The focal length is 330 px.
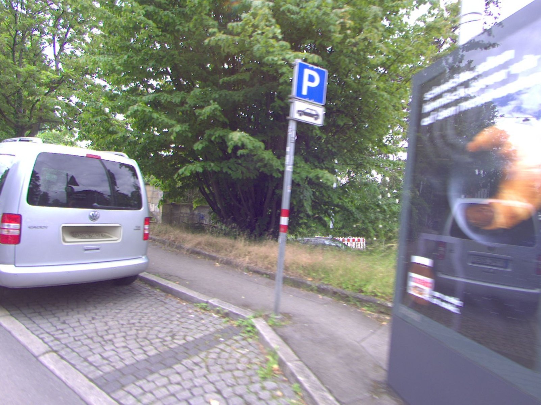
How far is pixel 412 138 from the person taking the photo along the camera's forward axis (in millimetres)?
2674

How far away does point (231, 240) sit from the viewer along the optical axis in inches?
300

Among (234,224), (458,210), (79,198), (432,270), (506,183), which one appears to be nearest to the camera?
(506,183)

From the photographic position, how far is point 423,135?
2.56m

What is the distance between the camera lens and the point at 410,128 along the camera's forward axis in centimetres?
270

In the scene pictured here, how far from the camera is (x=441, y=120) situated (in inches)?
92.9

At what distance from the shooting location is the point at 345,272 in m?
5.06

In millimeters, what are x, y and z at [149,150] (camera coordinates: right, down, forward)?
(-3056, -1279, 8751)

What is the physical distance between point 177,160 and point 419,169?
815 centimetres

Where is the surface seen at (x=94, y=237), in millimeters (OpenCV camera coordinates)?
(-2066, 407, 4088)

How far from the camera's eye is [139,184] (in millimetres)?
4553

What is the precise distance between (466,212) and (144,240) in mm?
4019

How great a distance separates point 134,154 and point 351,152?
607cm

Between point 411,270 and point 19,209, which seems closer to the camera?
point 411,270

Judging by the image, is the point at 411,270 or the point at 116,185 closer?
the point at 411,270

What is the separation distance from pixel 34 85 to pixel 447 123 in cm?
1961

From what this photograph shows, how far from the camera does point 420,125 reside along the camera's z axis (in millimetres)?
2589

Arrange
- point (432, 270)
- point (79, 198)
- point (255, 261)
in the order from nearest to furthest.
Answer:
1. point (432, 270)
2. point (79, 198)
3. point (255, 261)

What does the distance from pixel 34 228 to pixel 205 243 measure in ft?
12.1

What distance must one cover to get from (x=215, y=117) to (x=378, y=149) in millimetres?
6744

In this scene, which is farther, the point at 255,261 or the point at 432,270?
the point at 255,261

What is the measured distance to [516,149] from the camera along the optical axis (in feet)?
5.69

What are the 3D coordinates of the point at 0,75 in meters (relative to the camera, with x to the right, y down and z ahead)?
(-12.56, -5.70, 16.65)
